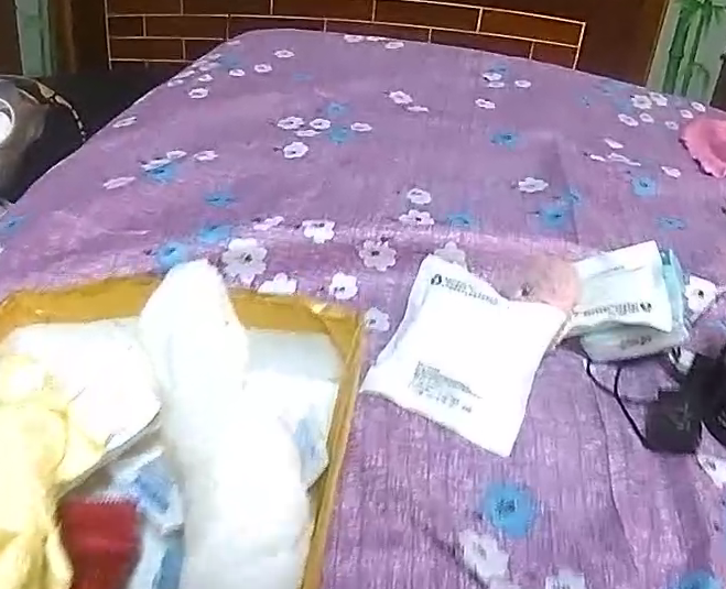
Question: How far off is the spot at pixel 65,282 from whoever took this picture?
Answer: 0.340 metres.

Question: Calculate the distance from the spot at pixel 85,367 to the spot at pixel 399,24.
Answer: 1.081 metres.

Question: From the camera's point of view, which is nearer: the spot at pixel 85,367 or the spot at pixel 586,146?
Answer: The spot at pixel 85,367.

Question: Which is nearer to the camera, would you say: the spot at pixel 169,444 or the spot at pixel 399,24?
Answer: The spot at pixel 169,444.

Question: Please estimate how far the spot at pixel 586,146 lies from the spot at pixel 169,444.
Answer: 0.482 metres.

